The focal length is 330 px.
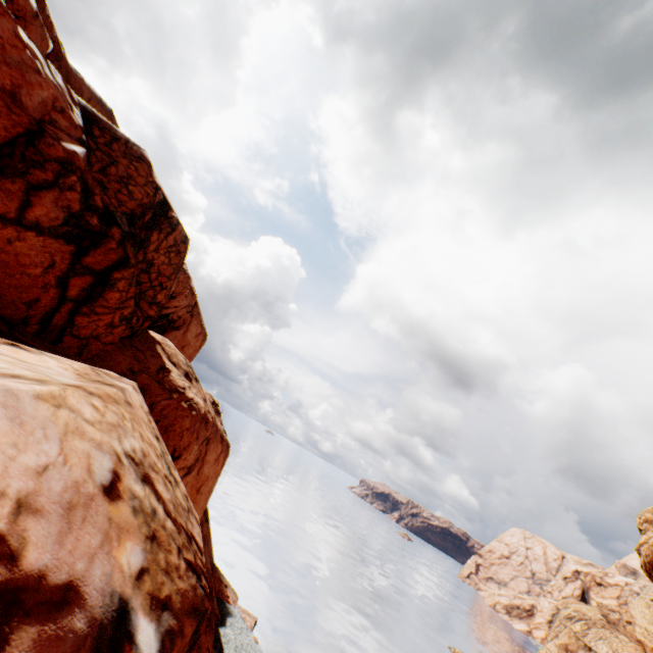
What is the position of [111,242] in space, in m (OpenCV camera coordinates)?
(-7.18, -2.82, 10.92)

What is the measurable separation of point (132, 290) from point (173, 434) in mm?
7137

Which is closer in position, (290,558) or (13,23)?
(13,23)

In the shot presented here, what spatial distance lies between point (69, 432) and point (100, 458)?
56 cm

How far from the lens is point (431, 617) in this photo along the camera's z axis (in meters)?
61.1

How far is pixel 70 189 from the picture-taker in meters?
9.49

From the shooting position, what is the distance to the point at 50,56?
20.0 metres

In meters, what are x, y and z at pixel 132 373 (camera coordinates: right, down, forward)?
(-8.66, 2.11, 14.55)

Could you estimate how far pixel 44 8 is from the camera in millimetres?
19141

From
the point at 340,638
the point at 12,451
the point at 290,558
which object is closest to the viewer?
the point at 12,451

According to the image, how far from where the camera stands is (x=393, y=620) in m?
49.9

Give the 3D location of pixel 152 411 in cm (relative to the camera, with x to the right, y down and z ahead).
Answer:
(-805, 394, 1512)

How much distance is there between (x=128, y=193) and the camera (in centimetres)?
1196

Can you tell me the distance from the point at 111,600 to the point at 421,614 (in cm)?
7803

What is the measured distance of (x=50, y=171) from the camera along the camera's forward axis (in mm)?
8984

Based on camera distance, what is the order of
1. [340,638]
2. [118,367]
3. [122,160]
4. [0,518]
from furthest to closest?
[340,638]
[118,367]
[122,160]
[0,518]

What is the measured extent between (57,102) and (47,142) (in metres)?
1.42

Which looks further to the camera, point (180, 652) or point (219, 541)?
point (219, 541)

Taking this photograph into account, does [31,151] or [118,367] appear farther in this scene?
[118,367]

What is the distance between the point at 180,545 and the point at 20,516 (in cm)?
258

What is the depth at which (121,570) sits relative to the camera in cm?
369

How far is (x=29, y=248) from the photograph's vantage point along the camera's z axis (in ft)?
29.5

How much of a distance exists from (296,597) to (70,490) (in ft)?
159
